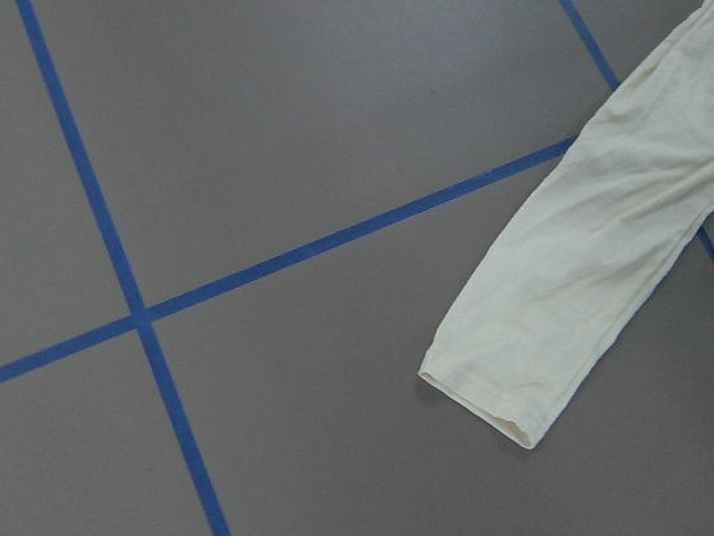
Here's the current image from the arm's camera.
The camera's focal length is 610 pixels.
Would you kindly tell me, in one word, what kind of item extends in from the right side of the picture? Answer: Garment
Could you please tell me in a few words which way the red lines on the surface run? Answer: The lines are blue, running diagonally.
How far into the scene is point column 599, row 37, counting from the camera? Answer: 50.1 cm
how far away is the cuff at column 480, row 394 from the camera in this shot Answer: 41.0 cm
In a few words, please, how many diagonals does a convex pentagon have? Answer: Five diagonals.
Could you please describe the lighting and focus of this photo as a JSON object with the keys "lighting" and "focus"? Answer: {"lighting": "dim and fairly even", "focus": "mostly sharp"}
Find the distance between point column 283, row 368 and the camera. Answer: 40.6 cm
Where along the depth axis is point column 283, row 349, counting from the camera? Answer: 40.9 cm
